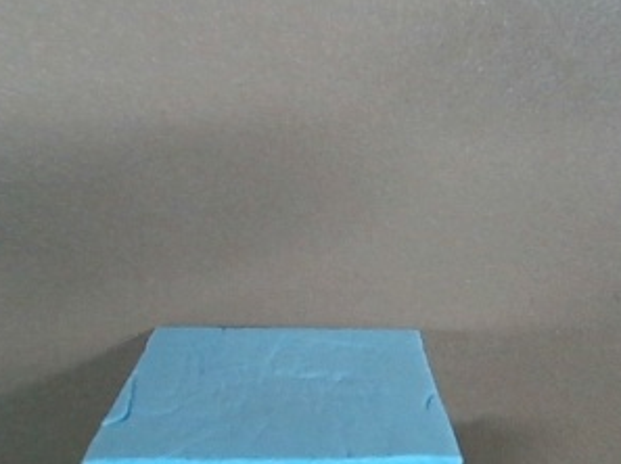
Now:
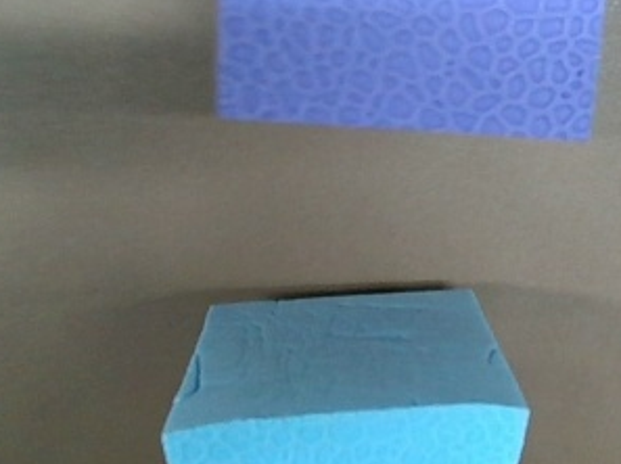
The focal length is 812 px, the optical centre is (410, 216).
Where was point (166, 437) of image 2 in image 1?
moved
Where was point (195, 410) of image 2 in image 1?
moved
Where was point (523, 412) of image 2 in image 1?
moved
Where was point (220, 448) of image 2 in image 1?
moved
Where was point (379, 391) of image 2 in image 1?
moved
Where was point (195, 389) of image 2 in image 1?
moved
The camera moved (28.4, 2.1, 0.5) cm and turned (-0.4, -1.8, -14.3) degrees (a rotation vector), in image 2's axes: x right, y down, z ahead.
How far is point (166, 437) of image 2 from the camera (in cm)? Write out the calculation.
In image 1: it moved, so can't triangulate
Depth by eye ≈ 12.5 cm
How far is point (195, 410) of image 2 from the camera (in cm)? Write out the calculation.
In image 1: it moved, so can't triangulate
Depth by eye ≈ 12.9 cm
